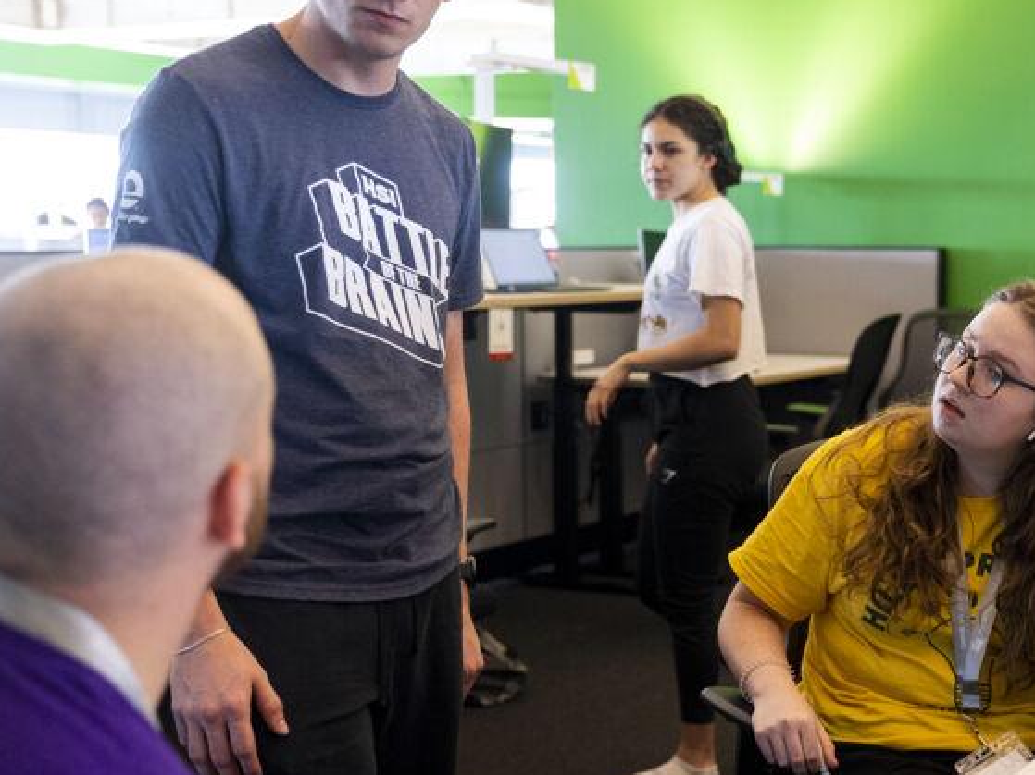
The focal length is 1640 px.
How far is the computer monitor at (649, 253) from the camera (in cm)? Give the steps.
Opposite edges: (647, 228), (647, 273)
Actual size ≈ 15.6 cm
Size in pixels = 273 - 228 = 45 px
Distance = focal length × actual size / size in pixels = 1640 × 15.6 / 45 = 568.5 cm
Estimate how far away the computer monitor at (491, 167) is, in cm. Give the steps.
Opposite edges: (491, 124), (491, 228)
Actual size ≈ 34.5 cm
Size in pixels = 228 - 124 = 104 px
Distance = focal length × actual size / size in pixels = 1640 × 34.5 / 104 = 544.0 cm
